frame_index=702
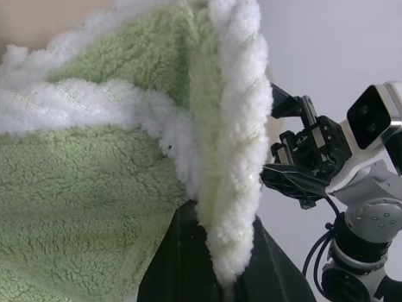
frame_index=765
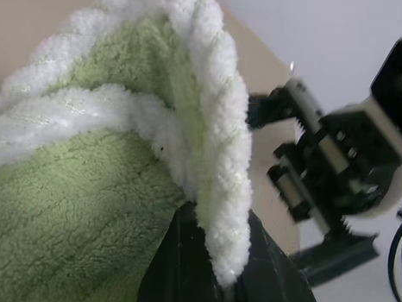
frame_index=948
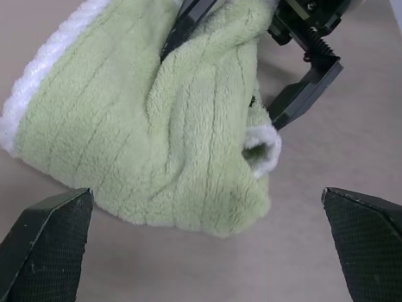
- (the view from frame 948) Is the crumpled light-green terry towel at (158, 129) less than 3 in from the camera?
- no
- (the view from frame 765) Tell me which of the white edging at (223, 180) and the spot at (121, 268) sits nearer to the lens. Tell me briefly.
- The white edging at (223, 180) sits closer.
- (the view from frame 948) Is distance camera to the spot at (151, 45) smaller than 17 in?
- yes
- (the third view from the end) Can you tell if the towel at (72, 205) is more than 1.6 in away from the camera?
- yes
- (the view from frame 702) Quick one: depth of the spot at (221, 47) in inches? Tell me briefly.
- Depth: 2.8 in.
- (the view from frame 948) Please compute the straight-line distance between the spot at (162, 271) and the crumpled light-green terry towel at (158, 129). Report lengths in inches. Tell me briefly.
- That's roughly 2.4 in.
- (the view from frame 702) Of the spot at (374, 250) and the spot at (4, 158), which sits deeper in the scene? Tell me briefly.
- The spot at (374, 250), by depth.
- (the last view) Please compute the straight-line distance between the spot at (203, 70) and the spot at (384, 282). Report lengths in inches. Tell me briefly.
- Around 4.8 in.
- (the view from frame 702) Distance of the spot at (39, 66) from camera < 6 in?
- yes
